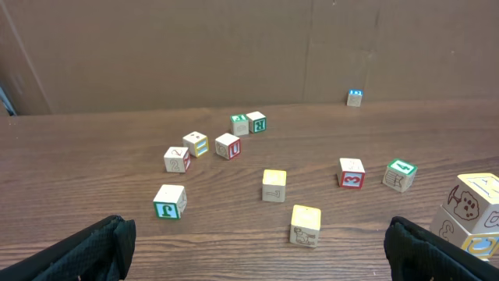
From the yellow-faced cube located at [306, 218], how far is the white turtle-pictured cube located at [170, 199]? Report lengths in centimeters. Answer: 16.0
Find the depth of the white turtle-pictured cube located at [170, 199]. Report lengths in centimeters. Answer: 30.4
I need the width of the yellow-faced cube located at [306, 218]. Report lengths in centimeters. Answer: 3.0
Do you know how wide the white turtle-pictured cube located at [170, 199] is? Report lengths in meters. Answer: 0.040
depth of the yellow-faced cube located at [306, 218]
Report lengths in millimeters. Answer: 274
